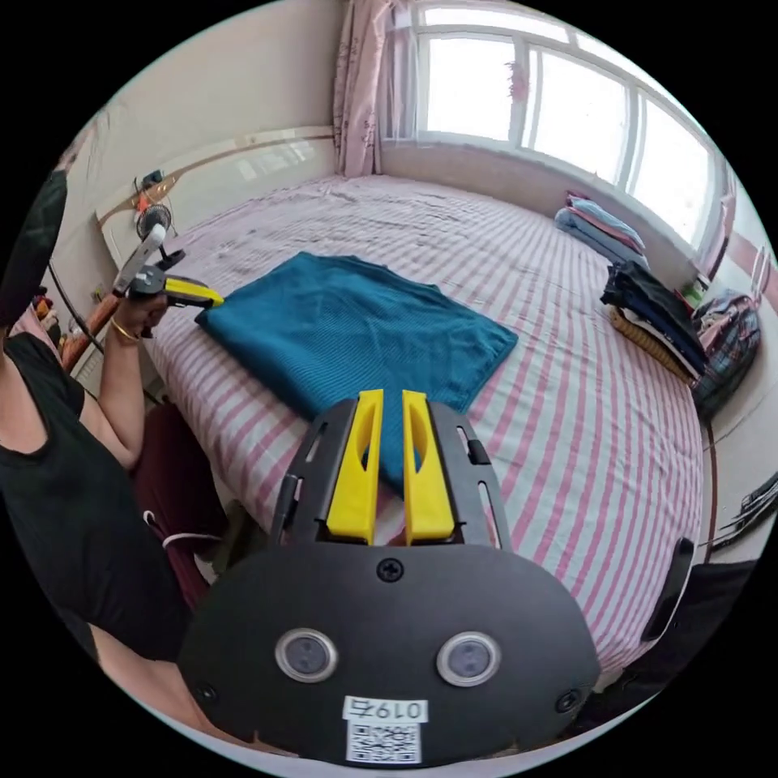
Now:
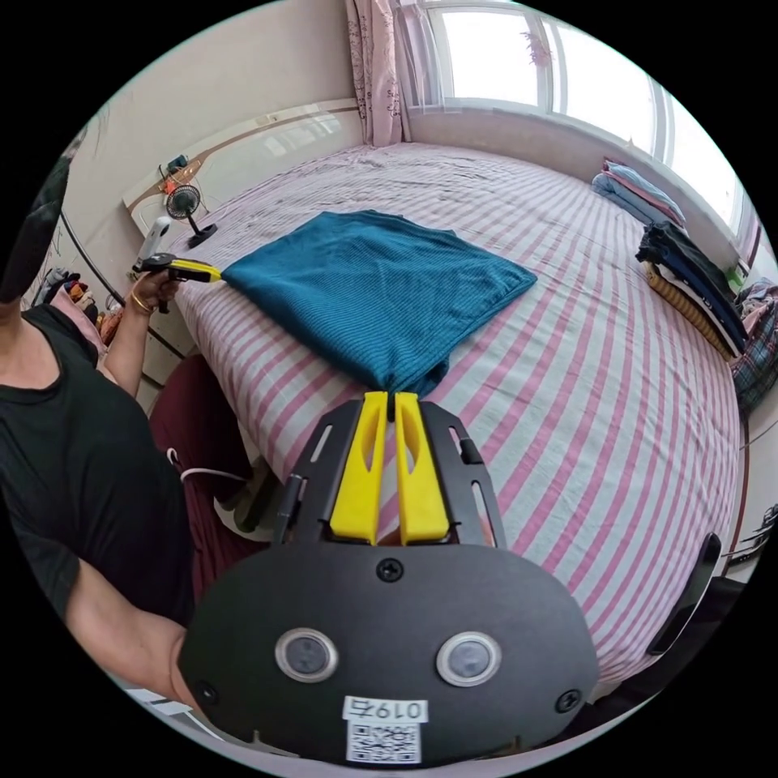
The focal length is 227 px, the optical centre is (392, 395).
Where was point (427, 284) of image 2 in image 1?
[421, 349]
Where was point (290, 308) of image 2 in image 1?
[286, 377]
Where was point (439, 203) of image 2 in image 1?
[417, 249]
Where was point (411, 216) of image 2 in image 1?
[393, 265]
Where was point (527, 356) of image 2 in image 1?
[516, 421]
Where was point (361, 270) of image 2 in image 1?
[352, 329]
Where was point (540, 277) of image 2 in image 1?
[521, 336]
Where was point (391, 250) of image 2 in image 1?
[380, 307]
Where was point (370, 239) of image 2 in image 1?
[357, 292]
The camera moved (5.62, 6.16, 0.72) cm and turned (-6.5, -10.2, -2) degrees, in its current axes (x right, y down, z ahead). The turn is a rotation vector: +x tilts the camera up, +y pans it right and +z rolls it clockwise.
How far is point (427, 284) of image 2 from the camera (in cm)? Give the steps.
In image 1: (421, 349)
Lens distortion: too large to triangulate
Depth by eye ≈ 32.9 cm
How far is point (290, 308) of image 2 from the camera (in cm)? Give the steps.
In image 1: (286, 377)
Lens distortion: too large to triangulate
Depth by eye ≈ 28.9 cm
